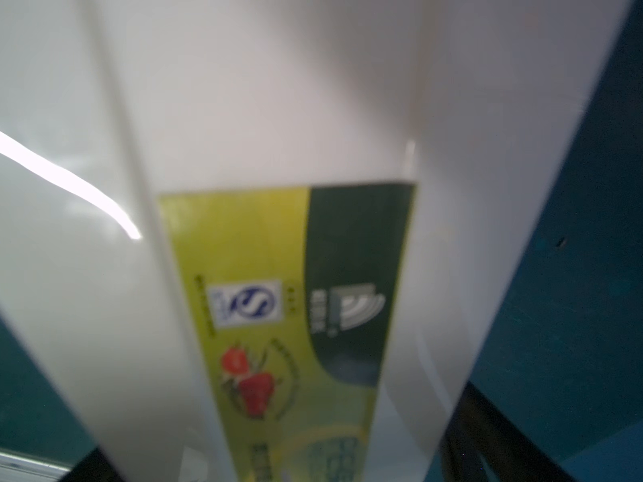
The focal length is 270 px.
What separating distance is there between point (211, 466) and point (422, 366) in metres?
0.05

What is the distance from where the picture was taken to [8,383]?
0.17 metres

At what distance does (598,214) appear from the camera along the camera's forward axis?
0.17 metres

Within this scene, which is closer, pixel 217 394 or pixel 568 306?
pixel 217 394

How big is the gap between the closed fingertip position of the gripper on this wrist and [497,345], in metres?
0.19

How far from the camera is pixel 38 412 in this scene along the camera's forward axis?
182 mm

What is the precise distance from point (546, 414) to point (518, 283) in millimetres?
178

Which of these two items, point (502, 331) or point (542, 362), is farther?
point (542, 362)

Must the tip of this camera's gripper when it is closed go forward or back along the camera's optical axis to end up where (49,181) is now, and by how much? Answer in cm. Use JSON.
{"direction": "back", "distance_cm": 6.2}

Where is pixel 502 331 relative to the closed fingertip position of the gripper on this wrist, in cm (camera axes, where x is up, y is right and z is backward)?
(-1.5, 13.8, -11.4)

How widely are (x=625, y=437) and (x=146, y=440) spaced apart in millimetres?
462

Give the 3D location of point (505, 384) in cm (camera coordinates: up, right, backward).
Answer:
(-11.4, 15.6, -24.6)

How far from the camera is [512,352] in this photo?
0.23 meters

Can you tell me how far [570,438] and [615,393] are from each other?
2.73 inches

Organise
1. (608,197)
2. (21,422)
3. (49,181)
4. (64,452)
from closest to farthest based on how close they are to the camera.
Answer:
(49,181), (608,197), (21,422), (64,452)

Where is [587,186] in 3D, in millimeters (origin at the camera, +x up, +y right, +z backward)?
(28, 147, -158)

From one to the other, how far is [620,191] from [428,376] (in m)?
0.19

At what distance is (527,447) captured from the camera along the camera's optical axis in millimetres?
58

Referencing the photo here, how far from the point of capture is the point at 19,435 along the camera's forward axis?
0.19 m

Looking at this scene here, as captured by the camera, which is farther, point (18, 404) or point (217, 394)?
point (18, 404)

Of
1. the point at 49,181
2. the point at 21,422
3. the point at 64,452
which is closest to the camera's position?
the point at 49,181

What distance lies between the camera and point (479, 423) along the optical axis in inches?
2.52

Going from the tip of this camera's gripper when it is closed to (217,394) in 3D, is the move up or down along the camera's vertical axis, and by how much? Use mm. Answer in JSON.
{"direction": "up", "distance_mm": 19}

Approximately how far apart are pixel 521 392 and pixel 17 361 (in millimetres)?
380

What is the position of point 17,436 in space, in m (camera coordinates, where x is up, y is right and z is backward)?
(-0.134, -0.224, -0.191)

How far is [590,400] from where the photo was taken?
276 millimetres

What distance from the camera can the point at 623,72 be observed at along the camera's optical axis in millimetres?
131
